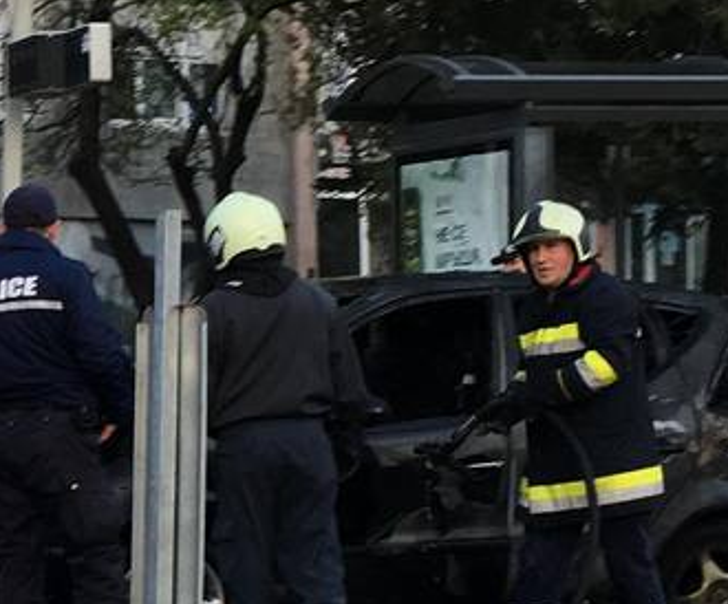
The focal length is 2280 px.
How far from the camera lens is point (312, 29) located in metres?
17.0

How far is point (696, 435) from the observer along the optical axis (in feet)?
29.2

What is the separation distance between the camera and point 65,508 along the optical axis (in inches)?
293

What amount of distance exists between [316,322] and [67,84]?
4275 mm

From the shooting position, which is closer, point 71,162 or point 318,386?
point 318,386

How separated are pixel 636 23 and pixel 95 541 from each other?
316 inches

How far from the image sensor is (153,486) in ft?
17.4

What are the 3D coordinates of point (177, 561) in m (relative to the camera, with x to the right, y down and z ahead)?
(-0.44, 0.61, 5.33)

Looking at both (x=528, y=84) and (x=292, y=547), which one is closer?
(x=292, y=547)

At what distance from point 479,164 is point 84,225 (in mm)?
14076

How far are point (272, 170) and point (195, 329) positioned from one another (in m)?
22.3

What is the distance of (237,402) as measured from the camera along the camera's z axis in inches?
297

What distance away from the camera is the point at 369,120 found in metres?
13.3

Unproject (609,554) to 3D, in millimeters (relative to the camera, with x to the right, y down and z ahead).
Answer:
(880, 904, 8165)

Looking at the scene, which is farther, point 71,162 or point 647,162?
point 71,162

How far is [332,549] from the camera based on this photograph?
25.1 ft

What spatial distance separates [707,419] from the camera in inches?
352

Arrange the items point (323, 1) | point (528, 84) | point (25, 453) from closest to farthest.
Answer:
point (25, 453) < point (528, 84) < point (323, 1)

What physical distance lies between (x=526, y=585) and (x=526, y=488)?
36 centimetres

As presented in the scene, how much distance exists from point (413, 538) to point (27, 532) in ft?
5.29

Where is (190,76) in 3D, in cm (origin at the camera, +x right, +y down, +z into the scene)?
(-173, -225, 2275)

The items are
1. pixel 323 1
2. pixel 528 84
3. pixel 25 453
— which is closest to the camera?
pixel 25 453

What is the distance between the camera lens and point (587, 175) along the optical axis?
1225 centimetres
